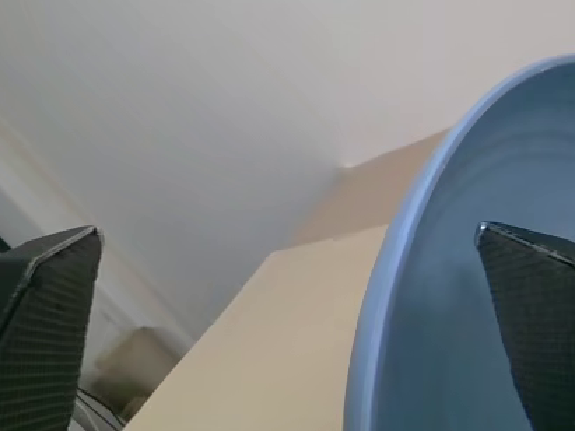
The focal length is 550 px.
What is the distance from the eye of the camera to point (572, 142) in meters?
0.15

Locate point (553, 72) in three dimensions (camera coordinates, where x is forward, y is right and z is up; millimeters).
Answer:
(136, 63, 34)

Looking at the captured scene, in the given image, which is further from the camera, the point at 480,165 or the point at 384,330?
the point at 480,165

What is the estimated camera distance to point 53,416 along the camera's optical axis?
0.07 m

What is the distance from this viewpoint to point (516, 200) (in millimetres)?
141

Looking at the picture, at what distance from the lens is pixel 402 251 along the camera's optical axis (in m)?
0.10

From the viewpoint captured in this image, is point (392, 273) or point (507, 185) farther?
point (507, 185)

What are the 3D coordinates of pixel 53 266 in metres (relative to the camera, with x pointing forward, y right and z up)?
(0.075, -0.033, -0.007)

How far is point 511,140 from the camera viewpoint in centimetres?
13.8

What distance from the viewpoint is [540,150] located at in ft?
0.48

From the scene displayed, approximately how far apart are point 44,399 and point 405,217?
6.6 centimetres

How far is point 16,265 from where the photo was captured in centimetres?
7.0

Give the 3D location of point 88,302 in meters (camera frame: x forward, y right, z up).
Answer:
(0.093, -0.034, -0.015)

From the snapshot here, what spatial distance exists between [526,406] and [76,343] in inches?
2.87

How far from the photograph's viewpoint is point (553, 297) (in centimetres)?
8.4

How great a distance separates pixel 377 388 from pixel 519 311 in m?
0.03

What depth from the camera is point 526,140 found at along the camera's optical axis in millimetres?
142

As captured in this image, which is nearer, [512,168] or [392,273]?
[392,273]

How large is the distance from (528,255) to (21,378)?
3.01 inches

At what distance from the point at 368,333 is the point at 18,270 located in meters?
0.06
